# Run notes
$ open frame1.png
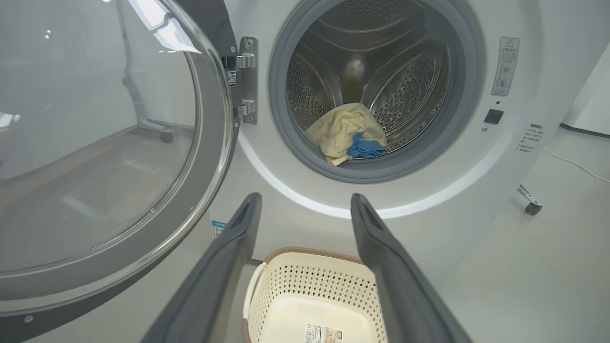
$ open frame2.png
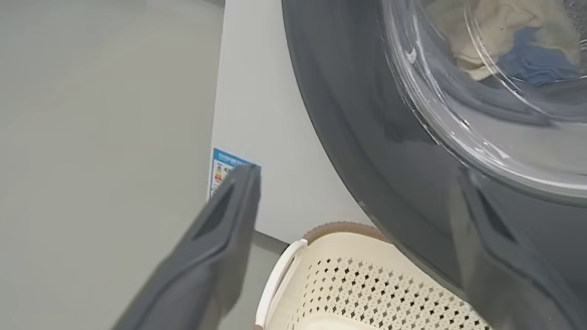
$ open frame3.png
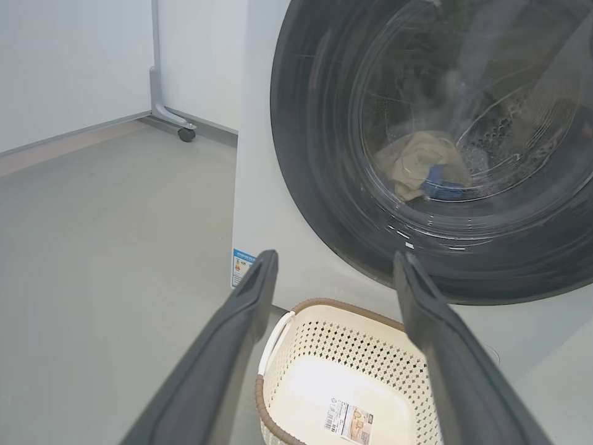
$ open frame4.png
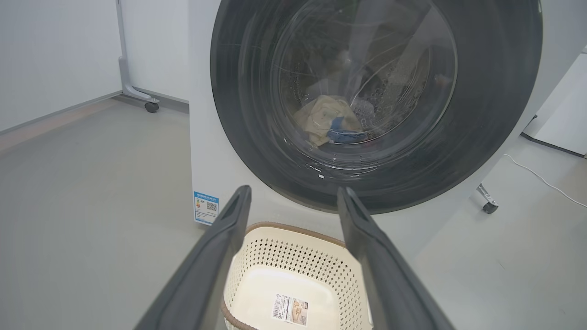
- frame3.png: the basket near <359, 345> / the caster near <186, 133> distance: 1052mm
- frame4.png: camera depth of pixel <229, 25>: 323mm
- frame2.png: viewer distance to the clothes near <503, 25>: 461mm
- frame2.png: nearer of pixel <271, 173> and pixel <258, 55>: pixel <258, 55>
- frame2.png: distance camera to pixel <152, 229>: 688mm
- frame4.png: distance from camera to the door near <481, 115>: 327mm
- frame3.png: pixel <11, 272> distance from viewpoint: 640mm
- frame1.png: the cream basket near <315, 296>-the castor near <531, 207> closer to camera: the cream basket
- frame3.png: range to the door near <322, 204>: 415mm
